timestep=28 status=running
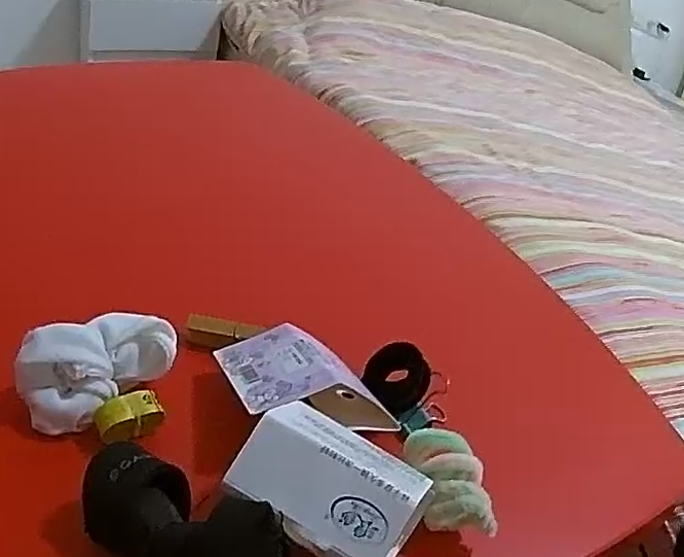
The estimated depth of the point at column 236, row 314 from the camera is 349 millimetres.
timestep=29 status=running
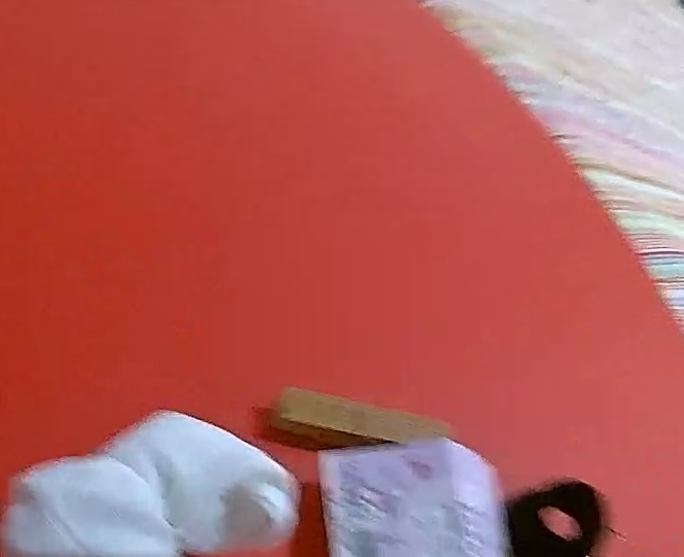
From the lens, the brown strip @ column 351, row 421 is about 196 millimetres away.
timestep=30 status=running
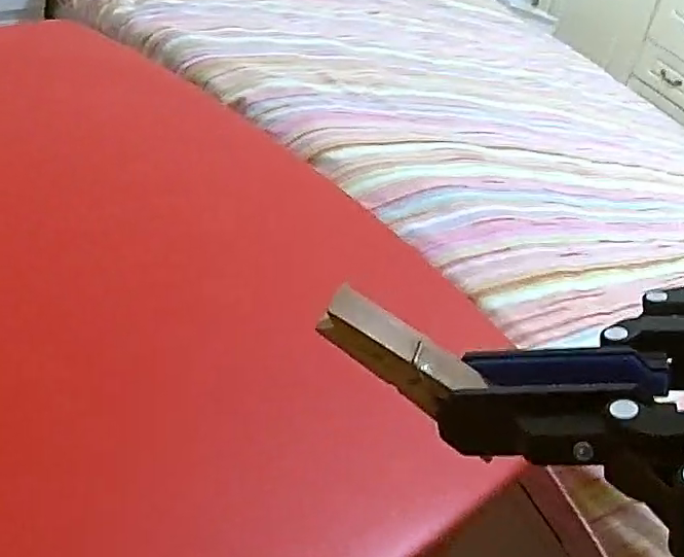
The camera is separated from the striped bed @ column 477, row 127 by 926 millimetres.
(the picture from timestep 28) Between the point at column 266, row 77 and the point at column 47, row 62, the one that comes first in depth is the point at column 266, row 77.
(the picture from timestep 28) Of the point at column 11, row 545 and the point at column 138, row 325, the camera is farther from the point at column 138, row 325.
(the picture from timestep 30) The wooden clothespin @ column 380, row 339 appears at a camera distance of 159 millimetres.
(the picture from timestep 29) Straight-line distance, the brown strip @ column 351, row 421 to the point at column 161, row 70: 205 millimetres.
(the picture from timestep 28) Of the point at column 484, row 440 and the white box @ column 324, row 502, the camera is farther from the point at column 484, row 440.
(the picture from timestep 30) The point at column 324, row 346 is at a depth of 336 millimetres.
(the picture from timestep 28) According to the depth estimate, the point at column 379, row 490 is 206 millimetres from the camera.
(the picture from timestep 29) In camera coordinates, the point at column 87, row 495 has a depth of 123 millimetres.
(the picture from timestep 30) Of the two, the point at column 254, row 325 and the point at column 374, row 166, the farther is the point at column 374, row 166.
